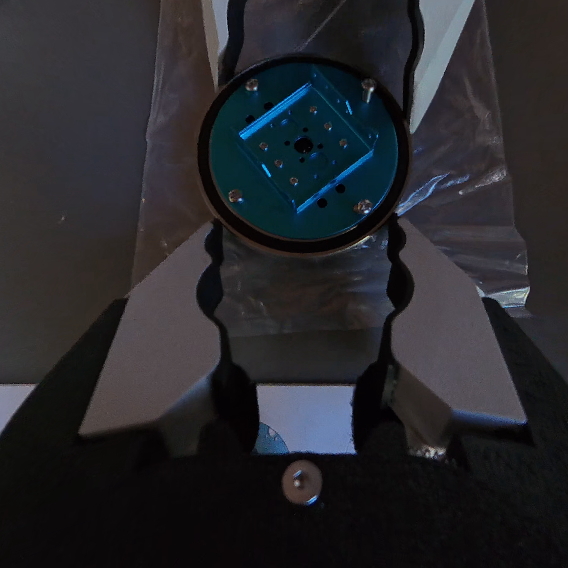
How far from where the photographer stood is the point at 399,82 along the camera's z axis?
0.506 ft

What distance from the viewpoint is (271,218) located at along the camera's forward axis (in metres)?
0.137

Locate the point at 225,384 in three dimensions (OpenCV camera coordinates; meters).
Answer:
(-0.012, 0.020, 0.076)

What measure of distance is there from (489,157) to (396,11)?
93 mm

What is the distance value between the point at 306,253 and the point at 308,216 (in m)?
0.015

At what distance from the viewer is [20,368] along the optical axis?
0.170 m

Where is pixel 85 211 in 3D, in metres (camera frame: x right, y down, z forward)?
(-0.098, -0.039, 0.173)

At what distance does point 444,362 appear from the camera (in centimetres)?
7.2

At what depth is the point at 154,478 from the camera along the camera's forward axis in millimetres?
55

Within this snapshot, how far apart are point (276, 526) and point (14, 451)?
4.7 centimetres

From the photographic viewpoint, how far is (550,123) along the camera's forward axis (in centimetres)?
14.2

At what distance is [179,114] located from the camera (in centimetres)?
17.1

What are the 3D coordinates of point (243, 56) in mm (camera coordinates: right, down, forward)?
(-21, -123, 168)

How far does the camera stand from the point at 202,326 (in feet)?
0.277

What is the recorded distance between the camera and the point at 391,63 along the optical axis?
0.511 feet
